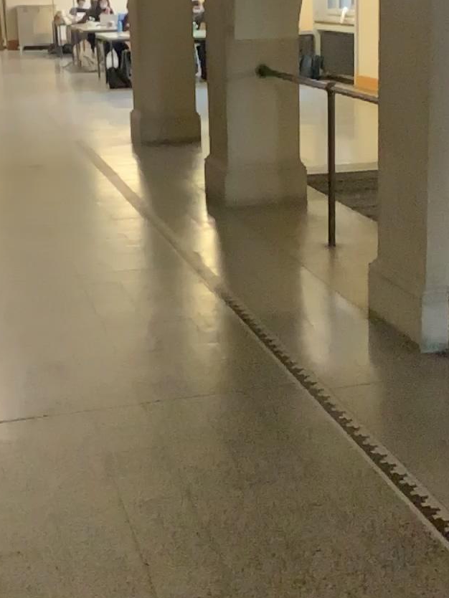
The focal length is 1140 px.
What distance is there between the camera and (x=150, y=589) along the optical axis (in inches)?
118

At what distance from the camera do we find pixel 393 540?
3.17 meters

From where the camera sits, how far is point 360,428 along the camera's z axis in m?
3.94

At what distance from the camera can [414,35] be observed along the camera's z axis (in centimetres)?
460

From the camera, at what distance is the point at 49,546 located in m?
3.23

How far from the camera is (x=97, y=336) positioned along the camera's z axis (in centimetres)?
497

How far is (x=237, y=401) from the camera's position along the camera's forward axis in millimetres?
4229

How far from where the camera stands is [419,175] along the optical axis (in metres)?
4.64

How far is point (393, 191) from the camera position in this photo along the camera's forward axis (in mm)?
4847
